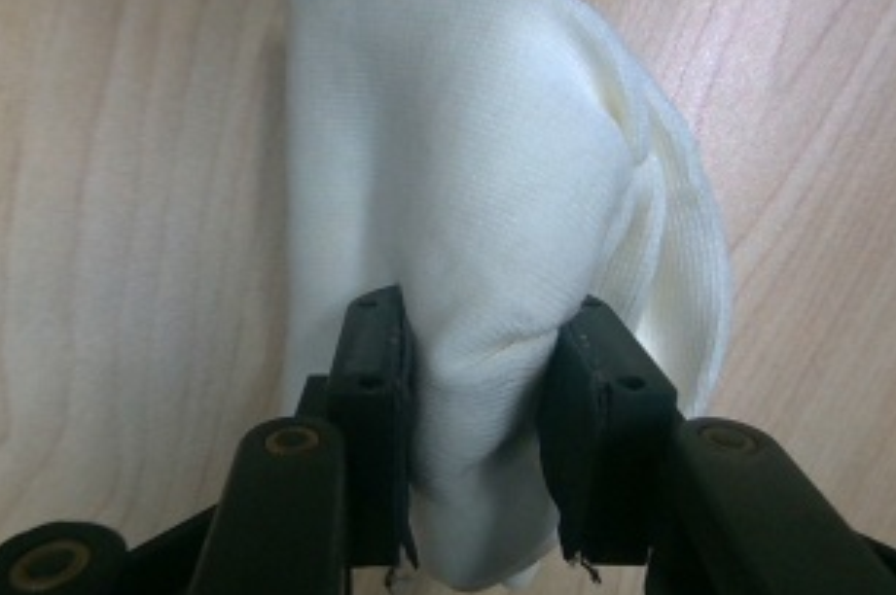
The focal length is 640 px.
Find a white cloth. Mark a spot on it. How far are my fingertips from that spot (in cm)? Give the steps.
Where the fingertips would meet: at (468, 363), depth ≈ 11.4 cm
White cloth: at (497, 182), depth ≈ 8.4 cm
Forward = object depth − fingertip depth = 8.4 − 11.4 = -3.0 cm
Right of the fingertips ≈ 0.1 cm
Down from the fingertips ≈ -2.6 cm
Distance = √(forward² + right² + down²) = √((-3.0)² + 0.1² + (-2.6)²) = 4.0 cm
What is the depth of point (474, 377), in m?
0.088
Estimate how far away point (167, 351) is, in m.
0.129
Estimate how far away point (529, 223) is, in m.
0.085
